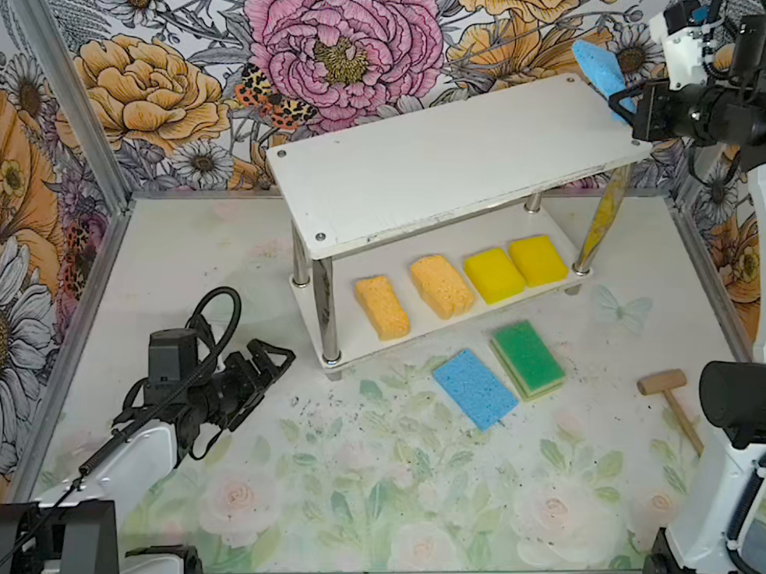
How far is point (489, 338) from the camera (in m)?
1.01
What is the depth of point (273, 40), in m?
1.02
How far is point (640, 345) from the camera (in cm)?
103.1
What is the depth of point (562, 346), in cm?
102.2
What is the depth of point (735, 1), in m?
0.98
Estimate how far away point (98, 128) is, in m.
1.14
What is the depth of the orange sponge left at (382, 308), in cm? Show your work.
Actual size: about 12.3 cm
Edges: (365, 275), (400, 340)
Apparent size = sqrt((400 - 365)^2 + (340 - 275)^2) = 74 px
Focal length: about 590 px
Distance from the camera = focal length * actual size / apparent size = 590 * 12.3 / 74 = 98.1 cm
